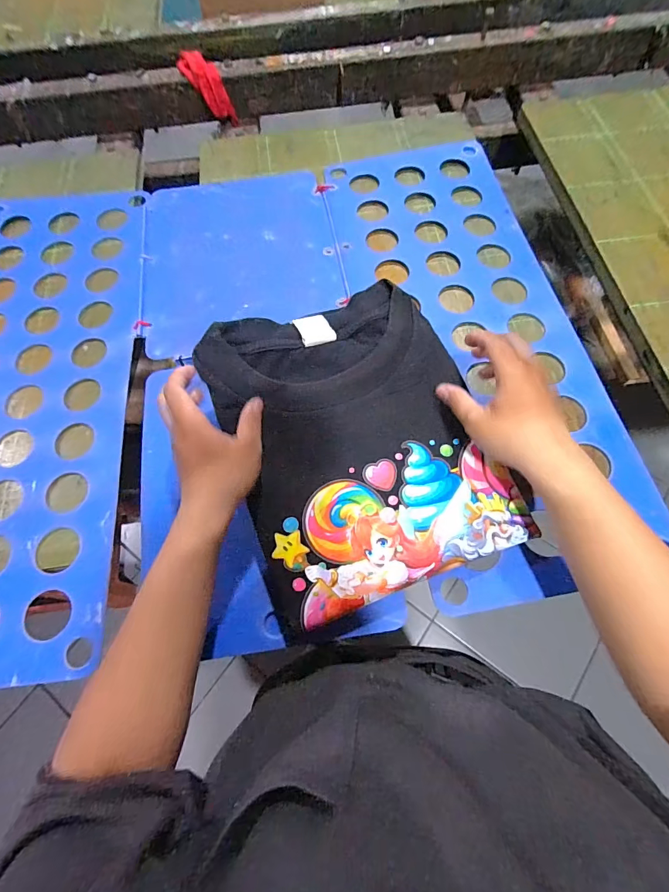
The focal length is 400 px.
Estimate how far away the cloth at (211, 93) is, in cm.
59.2
